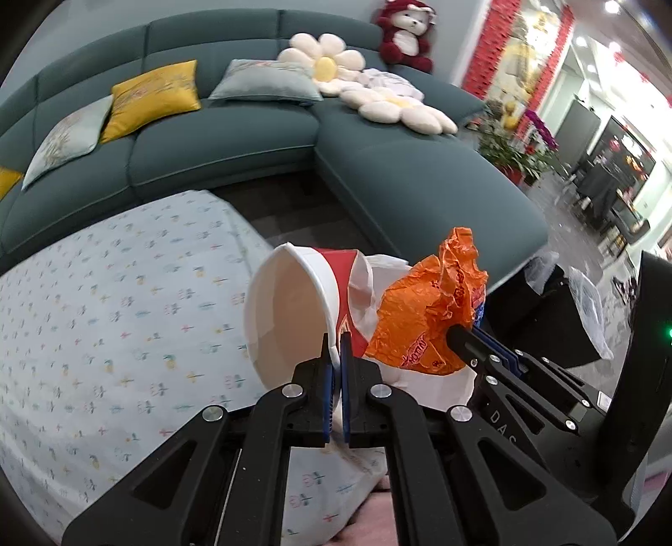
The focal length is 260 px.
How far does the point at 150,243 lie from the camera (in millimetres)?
342

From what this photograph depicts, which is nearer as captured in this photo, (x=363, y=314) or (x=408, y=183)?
(x=363, y=314)

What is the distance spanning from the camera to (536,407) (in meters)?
0.077

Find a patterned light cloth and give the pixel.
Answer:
(105,319)

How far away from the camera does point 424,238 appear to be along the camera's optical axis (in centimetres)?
58.7

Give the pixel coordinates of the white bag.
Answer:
(437, 387)

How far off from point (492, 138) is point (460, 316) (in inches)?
73.26

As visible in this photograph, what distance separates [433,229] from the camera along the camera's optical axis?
582 mm

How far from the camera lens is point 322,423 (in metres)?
0.068

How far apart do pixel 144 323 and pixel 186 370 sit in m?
0.093

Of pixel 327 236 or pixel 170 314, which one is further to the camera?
pixel 327 236

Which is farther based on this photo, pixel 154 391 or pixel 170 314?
pixel 170 314

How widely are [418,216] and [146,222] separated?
1.946ft

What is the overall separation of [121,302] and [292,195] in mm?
974

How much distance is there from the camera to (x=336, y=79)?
112.3cm

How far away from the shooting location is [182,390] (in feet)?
0.765

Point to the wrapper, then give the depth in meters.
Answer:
[423, 311], 0.179 meters

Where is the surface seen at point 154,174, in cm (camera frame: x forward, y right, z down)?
(63.3, -58.3, -31.5)

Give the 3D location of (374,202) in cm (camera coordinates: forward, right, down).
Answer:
(68.3, 10.3, -19.2)

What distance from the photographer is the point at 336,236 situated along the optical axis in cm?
105.3
